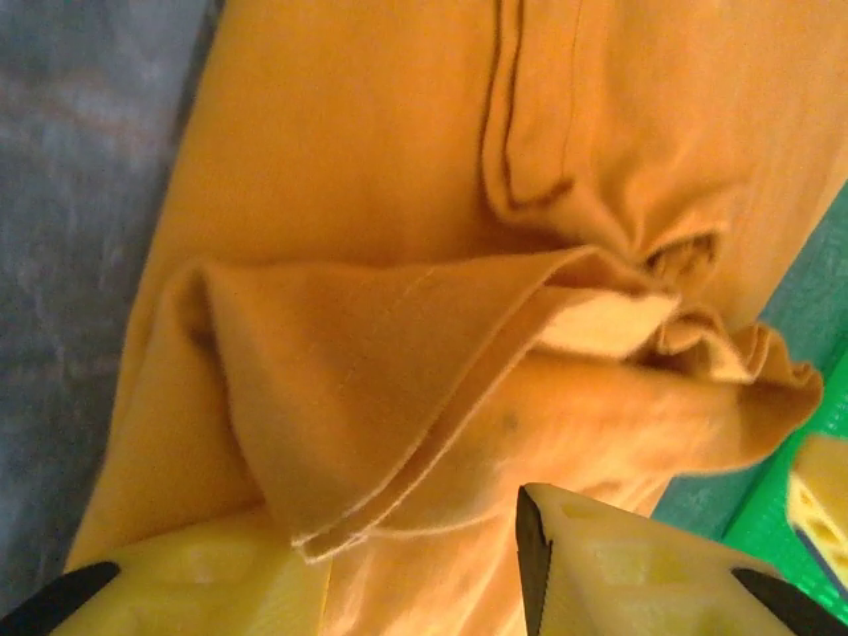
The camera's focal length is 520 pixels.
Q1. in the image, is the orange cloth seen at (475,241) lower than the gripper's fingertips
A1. No.

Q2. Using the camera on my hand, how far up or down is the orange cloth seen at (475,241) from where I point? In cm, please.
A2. A correction of 4.0 cm up.

